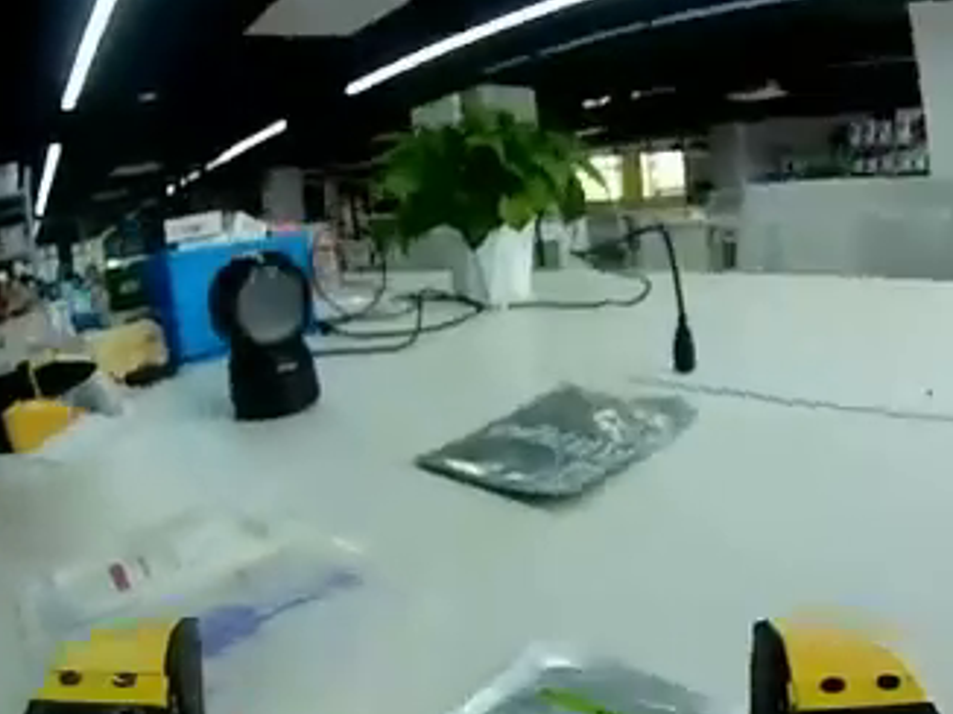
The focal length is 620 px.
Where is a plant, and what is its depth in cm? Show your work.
Location: (495, 168)
Edges: (386, 198), (580, 143)
Size in the image = √((580 - 386)² + (198 - 143)²) = 202 px
True size ≈ 31.3 cm
Distance = focal length × true size / size in the image = 620 × 31.3 / 202 = 96.1 cm
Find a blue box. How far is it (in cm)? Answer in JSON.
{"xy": [176, 276], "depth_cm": 72.9}
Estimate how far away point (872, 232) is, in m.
0.920
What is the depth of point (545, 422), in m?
0.407
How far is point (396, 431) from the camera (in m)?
0.435
